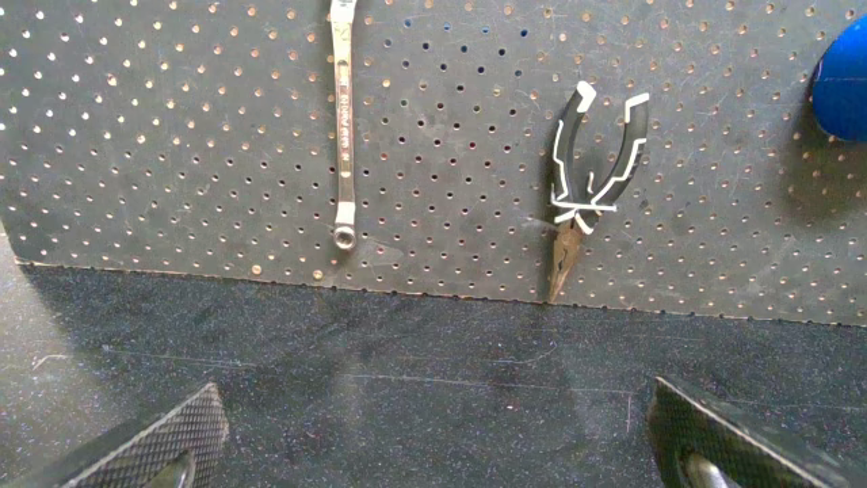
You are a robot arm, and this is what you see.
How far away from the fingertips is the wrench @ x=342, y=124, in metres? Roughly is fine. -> 0.25
